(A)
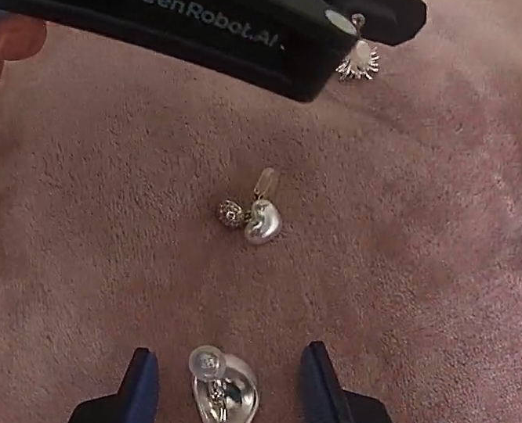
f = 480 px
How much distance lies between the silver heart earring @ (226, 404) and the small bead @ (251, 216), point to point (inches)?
~2.3 inches.
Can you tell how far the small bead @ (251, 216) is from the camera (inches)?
~5.9 inches.
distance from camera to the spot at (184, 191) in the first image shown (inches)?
~6.2 inches.
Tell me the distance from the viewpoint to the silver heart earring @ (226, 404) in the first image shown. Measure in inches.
~4.8 inches.
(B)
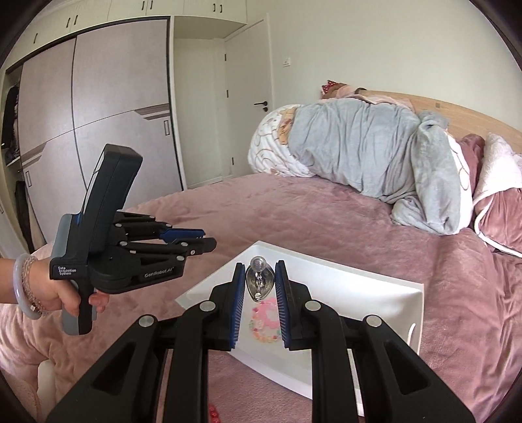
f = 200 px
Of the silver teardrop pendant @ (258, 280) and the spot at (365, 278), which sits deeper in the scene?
The spot at (365, 278).
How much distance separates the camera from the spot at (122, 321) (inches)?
~10.8 inches.
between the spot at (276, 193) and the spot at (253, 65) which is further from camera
The spot at (253, 65).
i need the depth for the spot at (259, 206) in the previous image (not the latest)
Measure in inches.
~5.9 inches.
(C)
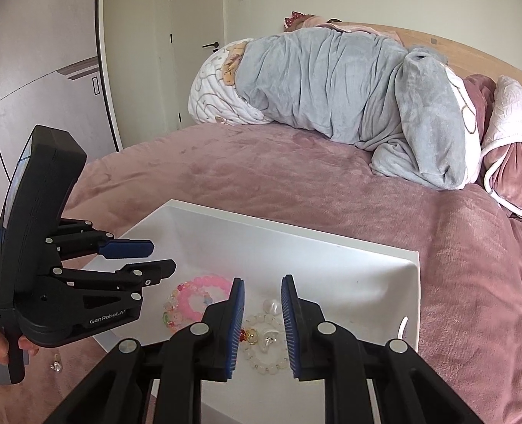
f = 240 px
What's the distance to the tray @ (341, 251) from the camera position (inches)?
~7.6 inches.
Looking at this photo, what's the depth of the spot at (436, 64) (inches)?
~15.2 inches.
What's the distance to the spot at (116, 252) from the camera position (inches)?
~7.1 inches.
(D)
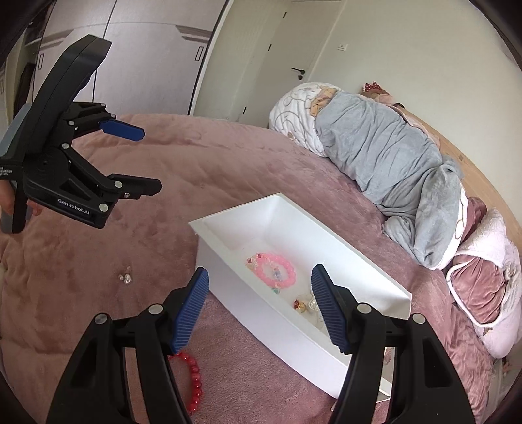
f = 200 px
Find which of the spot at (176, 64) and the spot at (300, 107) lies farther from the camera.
The spot at (176, 64).
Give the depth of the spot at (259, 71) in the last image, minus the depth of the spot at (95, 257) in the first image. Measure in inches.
74.8 inches.
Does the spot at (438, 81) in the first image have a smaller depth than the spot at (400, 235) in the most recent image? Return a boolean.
True
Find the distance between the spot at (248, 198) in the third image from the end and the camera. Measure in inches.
~29.1 inches.
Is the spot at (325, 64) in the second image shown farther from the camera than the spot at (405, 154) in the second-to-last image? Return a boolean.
True
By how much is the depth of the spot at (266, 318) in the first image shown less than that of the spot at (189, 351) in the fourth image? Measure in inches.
1.8 inches.
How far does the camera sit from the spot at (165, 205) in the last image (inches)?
~13.4 inches.
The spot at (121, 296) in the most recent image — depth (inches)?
~7.7 inches.
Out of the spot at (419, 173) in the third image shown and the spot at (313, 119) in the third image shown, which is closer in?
The spot at (419, 173) in the third image shown.
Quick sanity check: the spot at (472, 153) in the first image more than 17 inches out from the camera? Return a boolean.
False
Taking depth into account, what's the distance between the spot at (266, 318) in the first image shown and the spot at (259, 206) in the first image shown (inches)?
~1.4 inches.
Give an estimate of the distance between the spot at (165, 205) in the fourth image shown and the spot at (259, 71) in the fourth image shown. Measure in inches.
~98.3 inches.
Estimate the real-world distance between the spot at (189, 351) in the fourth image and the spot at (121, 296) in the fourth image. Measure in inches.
~4.4 inches.
